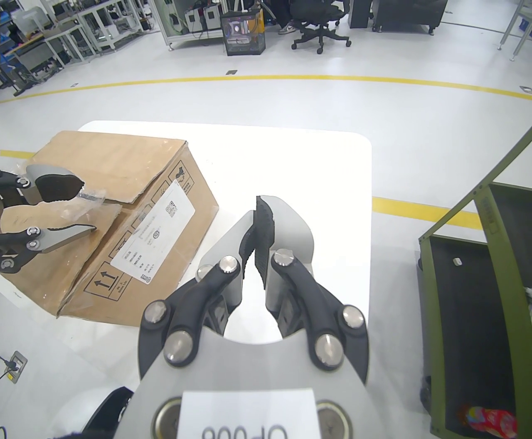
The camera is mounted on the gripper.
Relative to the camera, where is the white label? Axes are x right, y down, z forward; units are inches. (-5.4, 1.2, 10.7)
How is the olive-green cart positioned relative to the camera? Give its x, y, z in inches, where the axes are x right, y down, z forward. (30.5, 6.1, 28.8)
